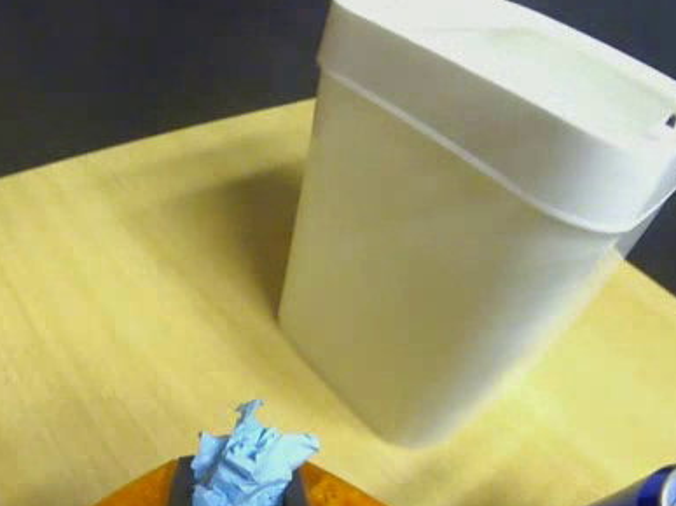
From the lens, the spot at pixel column 521, row 464 is about 384 millimeters away.
Of the spot at pixel column 13, row 386 and the spot at pixel column 491, row 95, the one in front from the camera's view is the spot at pixel column 491, row 95.
Of the spot at pixel column 350, row 365 and the spot at pixel column 339, row 138, the more distant from the viewpoint is the spot at pixel column 350, row 365.
From the lens, the spot at pixel column 276, row 84 is about 579 millimeters away.
The spot at pixel column 250, row 445 has a depth from the camera of 140 millimeters.
